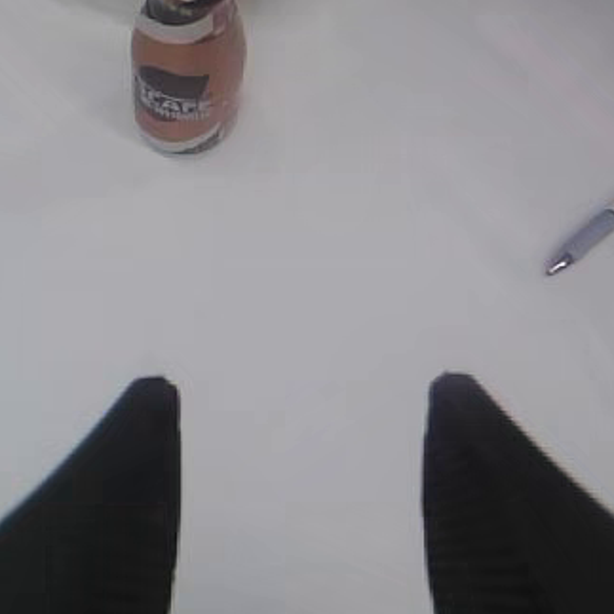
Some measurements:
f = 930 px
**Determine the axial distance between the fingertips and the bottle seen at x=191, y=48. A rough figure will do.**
0.32 m

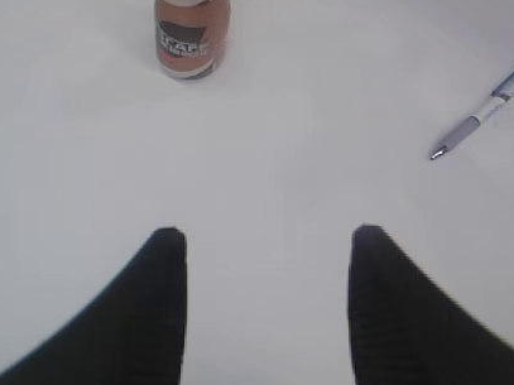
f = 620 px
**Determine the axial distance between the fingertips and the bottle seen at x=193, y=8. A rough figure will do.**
0.33 m

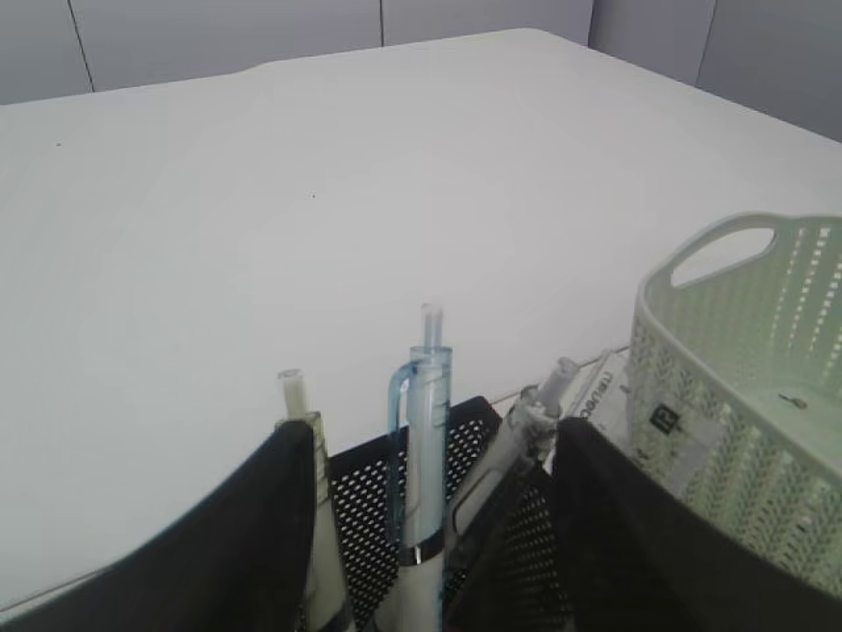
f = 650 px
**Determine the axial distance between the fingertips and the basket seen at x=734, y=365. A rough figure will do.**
0.19 m

